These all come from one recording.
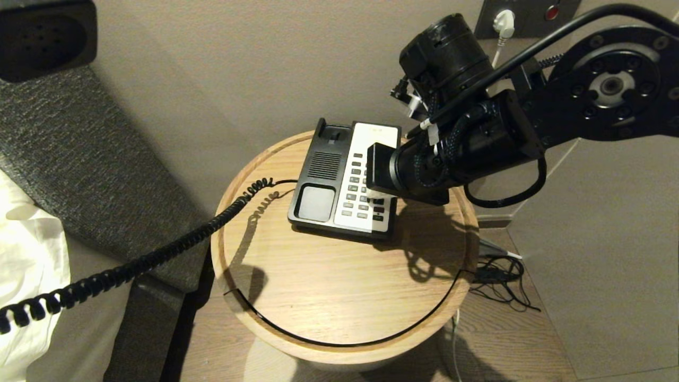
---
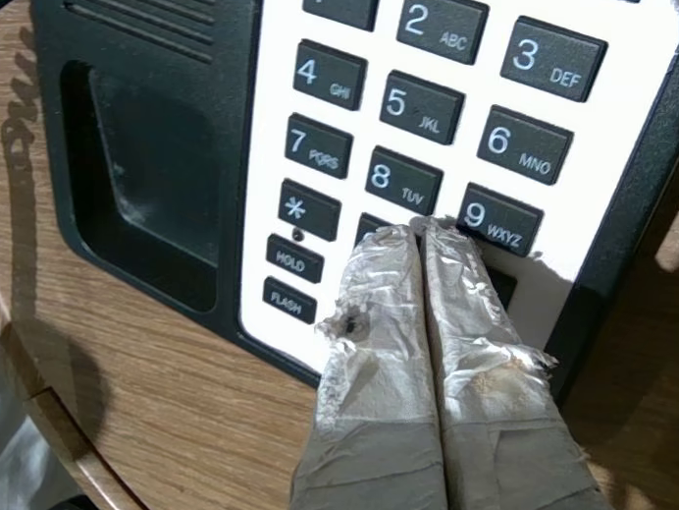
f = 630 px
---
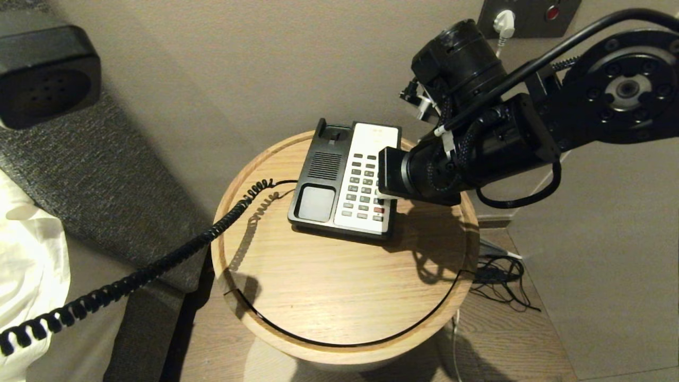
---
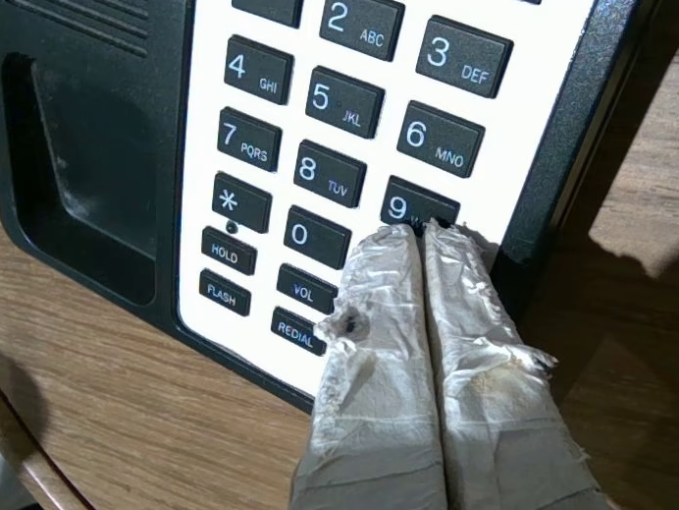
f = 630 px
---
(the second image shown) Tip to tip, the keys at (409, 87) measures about 0.6 in.
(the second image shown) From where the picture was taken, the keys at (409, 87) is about 4.4 in away.
